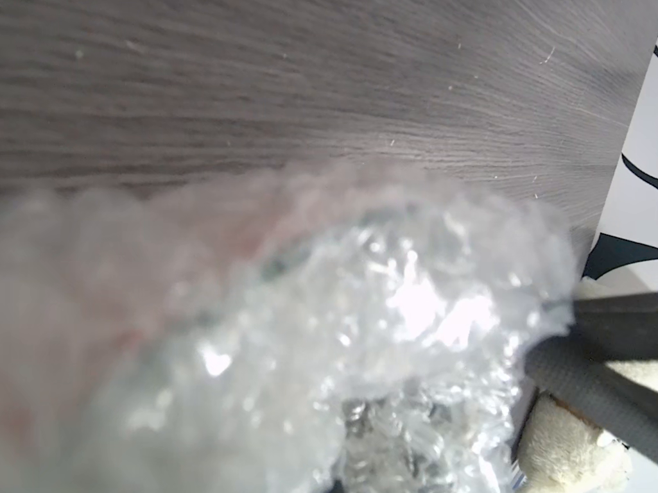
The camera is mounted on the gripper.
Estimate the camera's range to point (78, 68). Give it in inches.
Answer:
2.6 inches
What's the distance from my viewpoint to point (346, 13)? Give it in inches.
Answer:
4.3 inches
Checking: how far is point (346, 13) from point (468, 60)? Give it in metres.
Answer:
0.077 metres
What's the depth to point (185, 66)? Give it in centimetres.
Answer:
8.0 centimetres
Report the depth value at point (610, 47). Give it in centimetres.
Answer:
34.5 centimetres
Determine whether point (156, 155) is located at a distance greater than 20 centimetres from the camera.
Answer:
no
